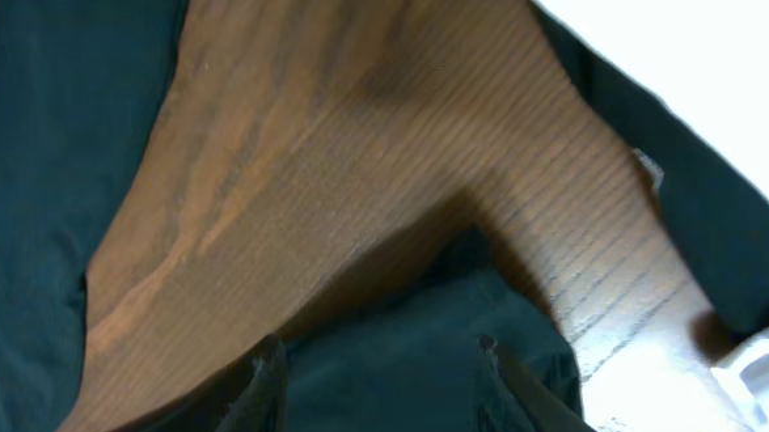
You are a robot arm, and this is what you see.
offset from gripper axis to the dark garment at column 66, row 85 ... 6.6 inches left, 1.6 inches up
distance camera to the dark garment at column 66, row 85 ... 8.9 inches
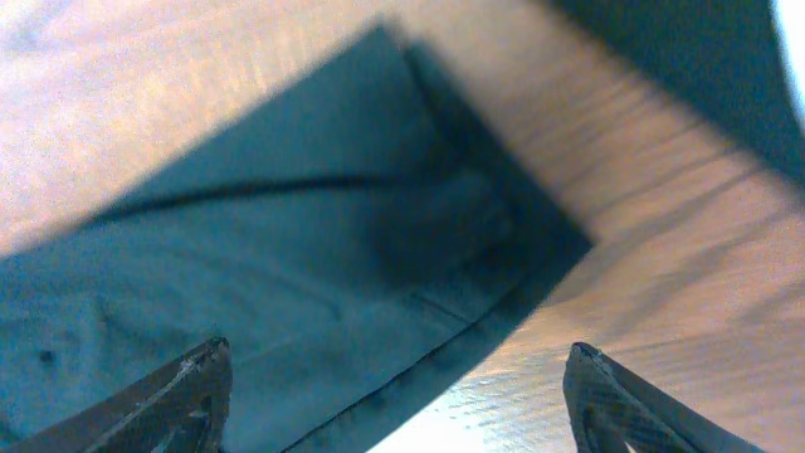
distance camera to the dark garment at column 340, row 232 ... 7.5 inches
